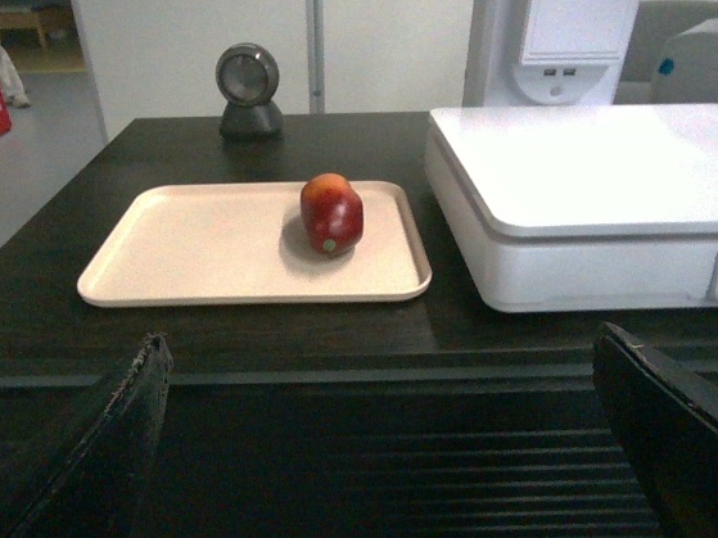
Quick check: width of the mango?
Just about 2.3 inches.
